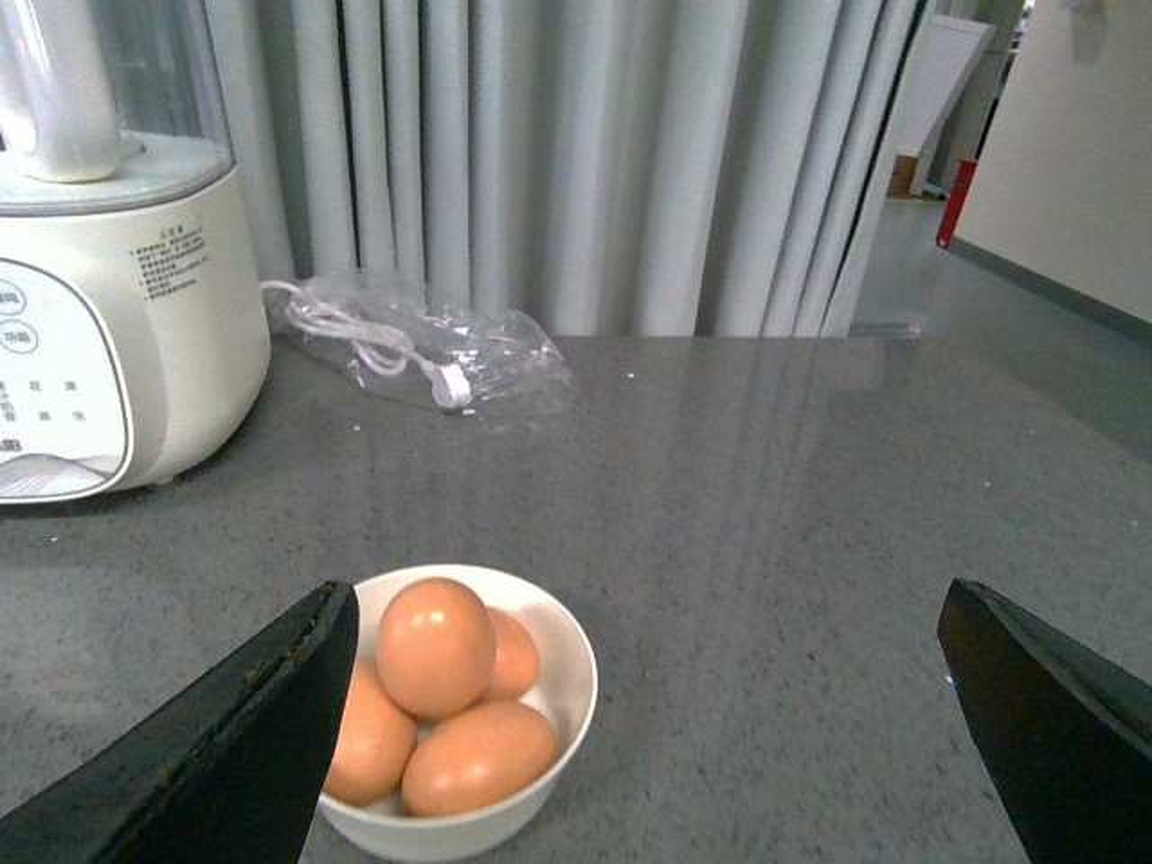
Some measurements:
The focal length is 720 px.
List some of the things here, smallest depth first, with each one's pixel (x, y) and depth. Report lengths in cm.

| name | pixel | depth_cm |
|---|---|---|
| brown egg | [481, 756] | 24.2 |
| brown egg | [436, 639] | 24.2 |
| brown egg | [377, 738] | 24.8 |
| white bowl | [566, 690] | 28.3 |
| brown egg | [515, 668] | 28.7 |
| white kitchen appliance | [134, 332] | 35.3 |
| white power cord | [386, 350] | 55.0 |
| clear plastic bag | [382, 332] | 55.5 |

